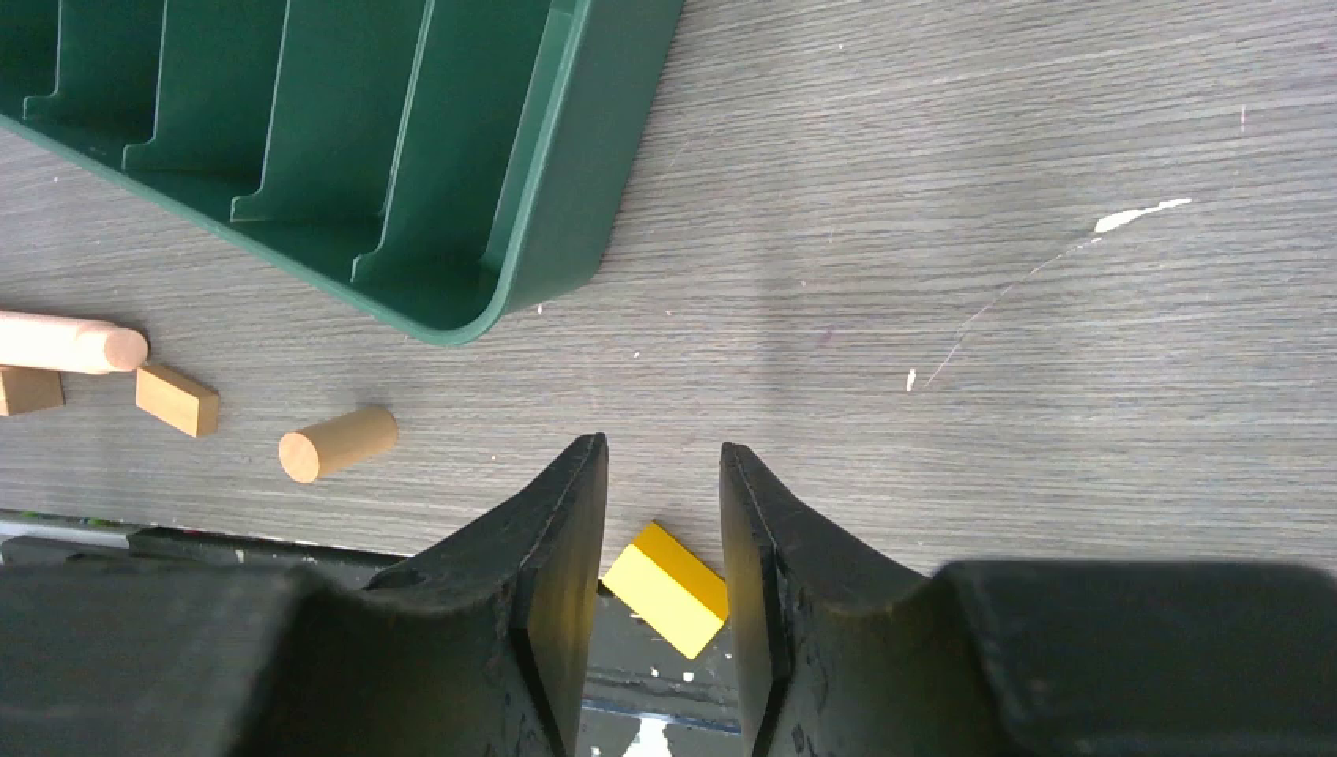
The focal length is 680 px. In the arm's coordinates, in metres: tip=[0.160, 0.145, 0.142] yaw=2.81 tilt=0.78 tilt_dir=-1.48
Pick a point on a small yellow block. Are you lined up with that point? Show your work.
Small yellow block: pixel (666, 584)
Where the gripper would land if it went straight down: (791, 366)
Offset right in the picture: about -0.044 m
Offset up in the picture: about -0.091 m
Picture right, in the arm's axes = (cos(yaw), sin(yaw)) = (cos(2.81), sin(2.81)) = (-0.946, 0.326)
Picture up, in the arm's axes = (-sin(yaw), cos(yaw)) = (-0.326, -0.946)
Move = offset right * picture right + offset up * picture up = -0.044 * (-0.946, 0.326) + (-0.091) * (-0.326, -0.946) = (0.071, 0.072) m
New position = tip + move = (0.160, 0.145) + (0.071, 0.072) = (0.231, 0.217) m
Length of the move = sqrt(0.071^2 + 0.072^2) = 0.101 m
Lined up (within 0.02 m)? 0.101 >= 0.02, so no
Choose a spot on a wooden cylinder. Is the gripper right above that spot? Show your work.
Wooden cylinder: pixel (336, 442)
Where the gripper would land if it went straight down: (791, 366)
Offset right in the picture: about -0.200 m
Offset up in the picture: about -0.042 m
Picture right, in the arm's axes = (cos(yaw), sin(yaw)) = (cos(2.81), sin(2.81)) = (-0.946, 0.326)
Picture up, in the arm's axes = (-sin(yaw), cos(yaw)) = (-0.326, -0.946)
Move = offset right * picture right + offset up * picture up = -0.200 * (-0.946, 0.326) + (-0.042) * (-0.326, -0.946) = (0.203, -0.025) m
New position = tip + move = (0.160, 0.145) + (0.203, -0.025) = (0.363, 0.120) m
Length of the move = sqrt(0.203^2 + (-0.025)^2) = 0.205 m
Lined up (within 0.02 m)? 0.205 >= 0.02, so no
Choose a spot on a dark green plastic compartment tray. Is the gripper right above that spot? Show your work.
Dark green plastic compartment tray: pixel (281, 101)
Where the gripper would land if it went straight down: (791, 366)
Offset right in the picture: about -0.179 m
Offset up in the picture: about 0.099 m
Picture right, in the arm's axes = (cos(yaw), sin(yaw)) = (cos(2.81), sin(2.81)) = (-0.946, 0.326)
Picture up, in the arm's axes = (-sin(yaw), cos(yaw)) = (-0.326, -0.946)
Move = offset right * picture right + offset up * picture up = -0.179 * (-0.946, 0.326) + 0.099 * (-0.326, -0.946) = (0.137, -0.152) m
New position = tip + move = (0.160, 0.145) + (0.137, -0.152) = (0.297, -0.007) m
Length of the move = sqrt(0.137^2 + (-0.152)^2) = 0.205 m
Lined up (within 0.02 m)? 0.205 >= 0.02, so no
